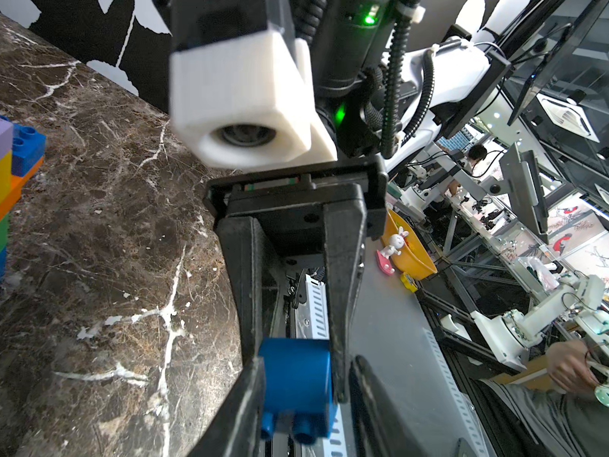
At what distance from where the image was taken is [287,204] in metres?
0.129

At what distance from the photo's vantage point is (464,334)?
2.548ft

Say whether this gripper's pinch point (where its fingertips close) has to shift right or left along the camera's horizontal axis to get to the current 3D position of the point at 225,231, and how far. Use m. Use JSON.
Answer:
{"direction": "left", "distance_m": 0.041}

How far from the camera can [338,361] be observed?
0.351 ft

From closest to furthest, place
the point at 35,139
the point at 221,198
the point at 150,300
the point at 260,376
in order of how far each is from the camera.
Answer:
1. the point at 260,376
2. the point at 221,198
3. the point at 35,139
4. the point at 150,300

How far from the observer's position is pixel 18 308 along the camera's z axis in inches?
8.80

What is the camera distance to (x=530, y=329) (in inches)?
31.48

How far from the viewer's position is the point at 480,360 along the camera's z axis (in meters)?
0.754

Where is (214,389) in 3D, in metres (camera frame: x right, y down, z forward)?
(-0.097, 0.163, 0.281)

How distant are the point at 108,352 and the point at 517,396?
3.330 ft

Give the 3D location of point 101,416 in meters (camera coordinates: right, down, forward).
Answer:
(-0.169, 0.146, 0.215)

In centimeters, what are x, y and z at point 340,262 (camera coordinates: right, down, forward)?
(1.6, 1.4, 11.5)

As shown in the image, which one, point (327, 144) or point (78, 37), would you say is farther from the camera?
point (78, 37)

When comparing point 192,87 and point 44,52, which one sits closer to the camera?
point 192,87

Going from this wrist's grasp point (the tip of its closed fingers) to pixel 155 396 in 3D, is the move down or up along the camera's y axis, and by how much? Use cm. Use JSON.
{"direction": "down", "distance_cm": 10.1}

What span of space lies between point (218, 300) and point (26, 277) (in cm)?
18.8

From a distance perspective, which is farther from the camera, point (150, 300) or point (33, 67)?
point (33, 67)

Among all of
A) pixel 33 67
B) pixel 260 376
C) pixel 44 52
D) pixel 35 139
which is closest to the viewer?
pixel 260 376

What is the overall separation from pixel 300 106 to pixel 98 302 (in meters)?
0.301

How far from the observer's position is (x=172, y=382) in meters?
0.262

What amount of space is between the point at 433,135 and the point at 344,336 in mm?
383

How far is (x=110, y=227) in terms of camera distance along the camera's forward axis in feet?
1.052

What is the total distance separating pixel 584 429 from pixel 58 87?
1.397m

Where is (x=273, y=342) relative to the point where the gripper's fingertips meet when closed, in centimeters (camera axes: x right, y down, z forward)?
(-1.4, 0.0, 2.0)

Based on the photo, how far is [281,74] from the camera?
6.3cm

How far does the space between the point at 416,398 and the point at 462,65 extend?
0.505 m

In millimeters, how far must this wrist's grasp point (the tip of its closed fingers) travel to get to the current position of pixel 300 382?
7
